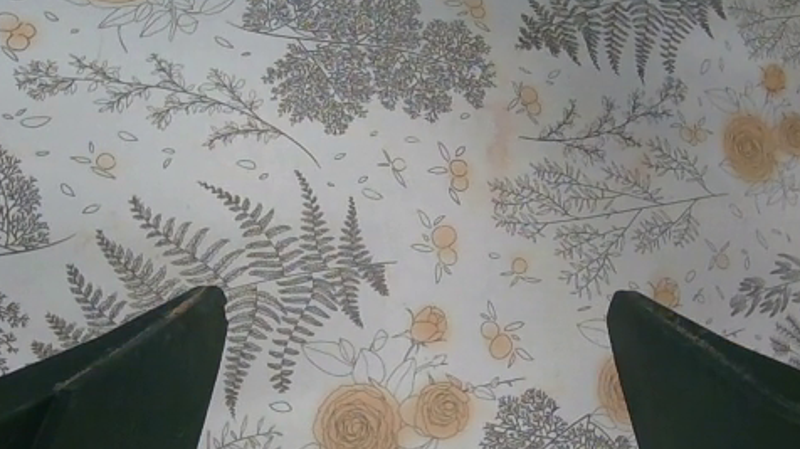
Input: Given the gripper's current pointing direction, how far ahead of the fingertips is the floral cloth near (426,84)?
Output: That'd be 18.9 centimeters.
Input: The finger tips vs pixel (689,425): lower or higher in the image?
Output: The finger tips are higher in the image.
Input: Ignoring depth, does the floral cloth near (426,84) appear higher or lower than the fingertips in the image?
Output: In the image, the floral cloth near (426,84) appears higher than the fingertips.
